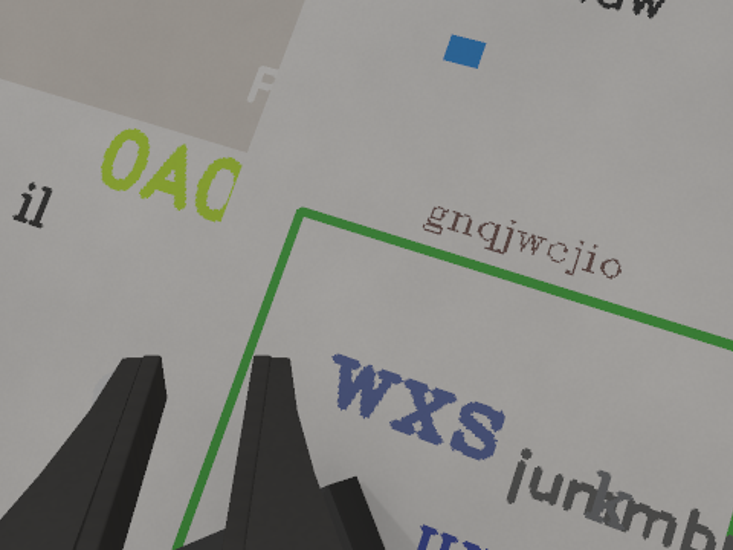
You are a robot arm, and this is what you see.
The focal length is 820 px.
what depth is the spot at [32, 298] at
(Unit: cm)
20.2

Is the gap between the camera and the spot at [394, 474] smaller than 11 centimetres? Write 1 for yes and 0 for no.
0

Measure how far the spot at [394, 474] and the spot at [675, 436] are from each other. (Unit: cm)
6.0

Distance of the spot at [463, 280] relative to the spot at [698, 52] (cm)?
7.5

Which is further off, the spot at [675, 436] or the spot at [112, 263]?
spot at [112, 263]

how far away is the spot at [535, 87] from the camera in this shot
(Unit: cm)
19.2

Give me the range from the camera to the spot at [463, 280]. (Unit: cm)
18.7

